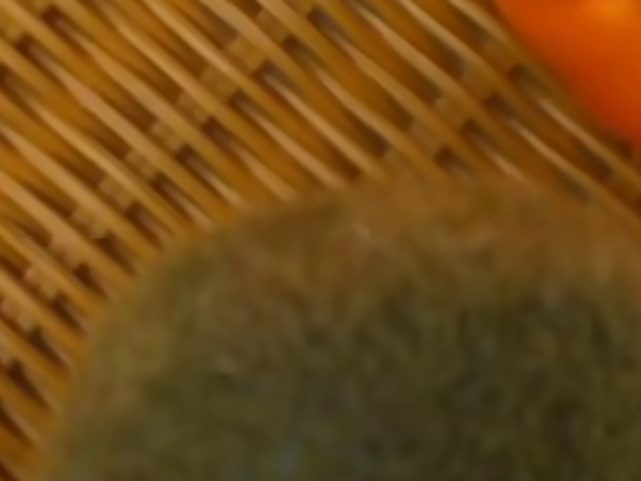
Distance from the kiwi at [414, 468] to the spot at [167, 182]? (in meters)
0.092
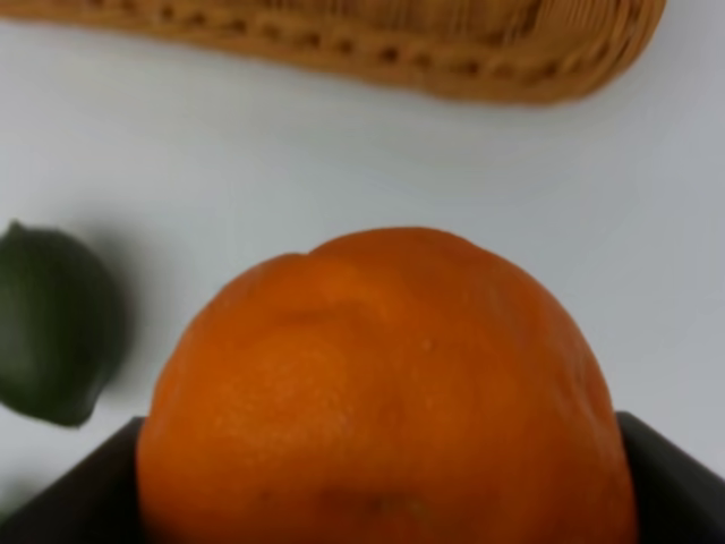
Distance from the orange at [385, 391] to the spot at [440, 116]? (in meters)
0.219
